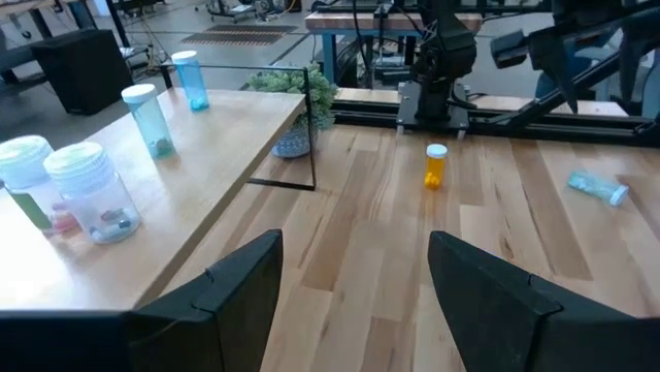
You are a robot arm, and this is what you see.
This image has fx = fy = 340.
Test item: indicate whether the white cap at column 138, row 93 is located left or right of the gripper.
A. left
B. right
A
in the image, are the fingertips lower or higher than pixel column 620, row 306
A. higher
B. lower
A
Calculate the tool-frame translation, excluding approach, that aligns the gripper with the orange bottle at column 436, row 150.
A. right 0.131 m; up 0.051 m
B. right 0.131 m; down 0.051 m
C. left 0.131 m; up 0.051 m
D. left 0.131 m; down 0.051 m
B
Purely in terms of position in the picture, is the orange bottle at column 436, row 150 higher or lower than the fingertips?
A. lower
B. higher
B
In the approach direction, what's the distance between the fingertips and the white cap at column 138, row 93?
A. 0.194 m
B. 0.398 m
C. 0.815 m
A
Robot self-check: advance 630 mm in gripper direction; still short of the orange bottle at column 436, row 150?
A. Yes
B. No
B
